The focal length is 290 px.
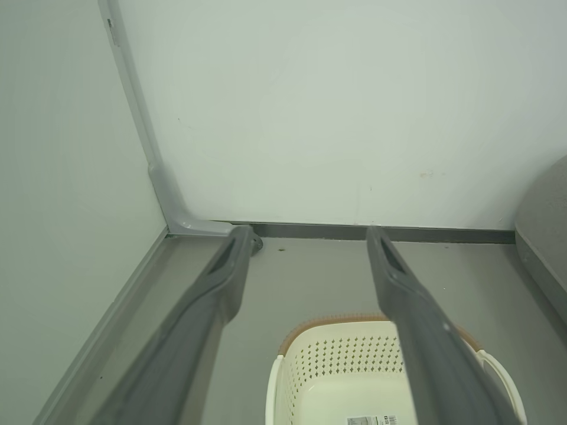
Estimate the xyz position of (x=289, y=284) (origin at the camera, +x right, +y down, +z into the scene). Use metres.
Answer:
(0.015, 0.176, 0.696)

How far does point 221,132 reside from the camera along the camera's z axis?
2.209 feet

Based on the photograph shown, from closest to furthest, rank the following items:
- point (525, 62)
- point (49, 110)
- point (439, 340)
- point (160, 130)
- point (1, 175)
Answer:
point (439, 340) < point (1, 175) < point (49, 110) < point (525, 62) < point (160, 130)

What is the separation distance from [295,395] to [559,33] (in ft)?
2.650

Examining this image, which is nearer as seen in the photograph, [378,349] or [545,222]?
[378,349]

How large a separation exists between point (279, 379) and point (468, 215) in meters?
0.654

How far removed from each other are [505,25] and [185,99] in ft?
2.099

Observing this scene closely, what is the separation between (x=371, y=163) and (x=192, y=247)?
20.75 inches

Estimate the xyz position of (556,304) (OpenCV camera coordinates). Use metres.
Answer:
(0.579, 0.194, 0.536)

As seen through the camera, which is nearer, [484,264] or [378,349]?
[378,349]

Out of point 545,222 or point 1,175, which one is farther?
point 545,222

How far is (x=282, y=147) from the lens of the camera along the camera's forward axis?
26.73 inches

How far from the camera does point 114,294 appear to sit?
58.2 centimetres

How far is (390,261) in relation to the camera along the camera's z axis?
0.347 feet

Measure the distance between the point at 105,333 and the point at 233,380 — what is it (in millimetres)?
260

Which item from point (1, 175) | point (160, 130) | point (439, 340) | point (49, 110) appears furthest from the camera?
point (160, 130)

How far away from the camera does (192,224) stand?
76.7 centimetres

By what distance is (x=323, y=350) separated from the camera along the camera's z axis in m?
0.472

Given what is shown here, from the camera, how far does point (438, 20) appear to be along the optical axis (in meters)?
0.502

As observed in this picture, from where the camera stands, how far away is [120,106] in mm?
587

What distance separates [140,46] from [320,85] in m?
0.365

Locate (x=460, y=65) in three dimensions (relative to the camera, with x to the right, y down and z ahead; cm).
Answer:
(34.7, -29.0, 53.6)

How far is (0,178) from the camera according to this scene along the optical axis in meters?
0.368
